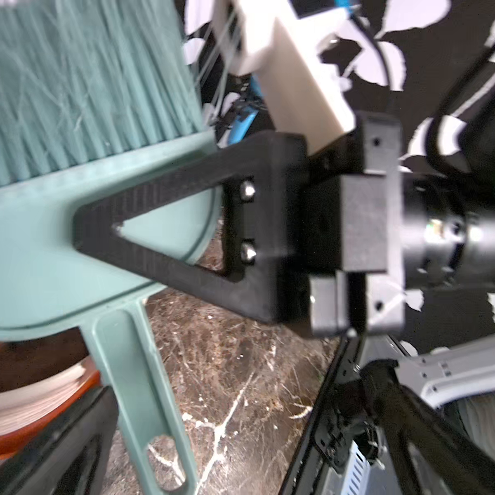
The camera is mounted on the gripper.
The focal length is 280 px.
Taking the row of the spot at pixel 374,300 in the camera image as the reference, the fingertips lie below it.
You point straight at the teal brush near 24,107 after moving 7.5 cm to the left and 8.3 cm up.
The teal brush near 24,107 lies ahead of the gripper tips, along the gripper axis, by 4.0 cm.
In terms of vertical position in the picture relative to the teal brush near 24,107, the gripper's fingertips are further down.
